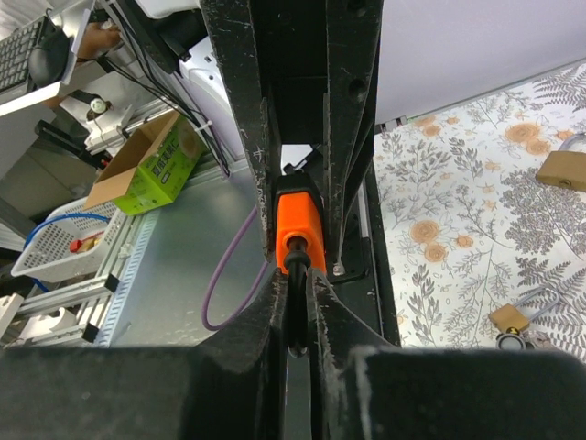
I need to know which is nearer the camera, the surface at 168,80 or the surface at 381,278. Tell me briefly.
The surface at 381,278, I think.
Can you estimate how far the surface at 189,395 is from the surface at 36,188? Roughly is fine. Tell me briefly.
Close to 123 in.
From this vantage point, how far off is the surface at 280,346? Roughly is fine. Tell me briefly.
3 in from the camera.
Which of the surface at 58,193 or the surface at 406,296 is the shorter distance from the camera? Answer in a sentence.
That would be the surface at 406,296.
